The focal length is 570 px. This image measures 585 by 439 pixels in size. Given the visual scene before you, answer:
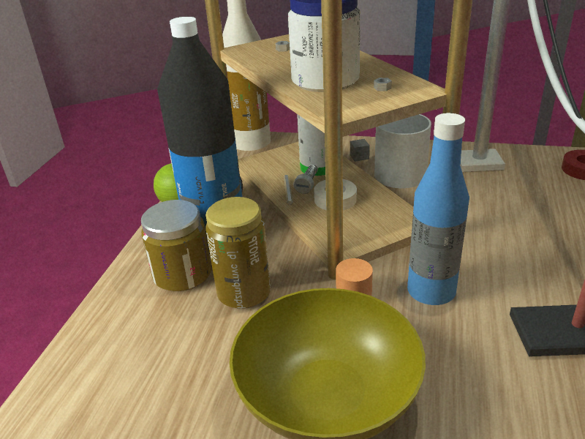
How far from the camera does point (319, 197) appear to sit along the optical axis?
849mm

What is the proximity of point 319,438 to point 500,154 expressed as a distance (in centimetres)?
68.5

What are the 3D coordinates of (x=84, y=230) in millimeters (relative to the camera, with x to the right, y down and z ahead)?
(-766, 42, 2101)

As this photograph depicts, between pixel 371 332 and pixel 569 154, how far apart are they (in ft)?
1.780

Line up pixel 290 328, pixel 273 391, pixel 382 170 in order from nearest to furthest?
pixel 273 391 → pixel 290 328 → pixel 382 170

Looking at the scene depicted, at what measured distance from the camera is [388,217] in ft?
2.714

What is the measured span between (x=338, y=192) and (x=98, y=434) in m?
0.363

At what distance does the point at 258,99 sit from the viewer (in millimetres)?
1013

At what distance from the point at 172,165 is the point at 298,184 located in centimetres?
21.6

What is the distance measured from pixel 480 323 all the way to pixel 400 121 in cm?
40.2

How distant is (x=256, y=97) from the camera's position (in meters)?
1.009

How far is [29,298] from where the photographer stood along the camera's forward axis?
1.801m

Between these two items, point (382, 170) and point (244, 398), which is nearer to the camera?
point (244, 398)

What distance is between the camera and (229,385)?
1.999 feet

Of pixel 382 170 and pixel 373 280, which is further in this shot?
pixel 382 170

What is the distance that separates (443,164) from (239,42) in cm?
49.2

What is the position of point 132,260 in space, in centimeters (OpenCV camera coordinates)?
(-22.5, 5.7, 80.2)

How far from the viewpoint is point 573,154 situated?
94.4 cm

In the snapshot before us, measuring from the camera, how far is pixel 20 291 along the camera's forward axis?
1831 millimetres

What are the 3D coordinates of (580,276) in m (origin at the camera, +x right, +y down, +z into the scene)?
(0.364, 0.073, 0.722)

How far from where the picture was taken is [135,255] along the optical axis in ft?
2.657

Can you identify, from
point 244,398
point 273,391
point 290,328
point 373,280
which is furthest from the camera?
point 373,280

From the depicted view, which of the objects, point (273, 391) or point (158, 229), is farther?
point (158, 229)
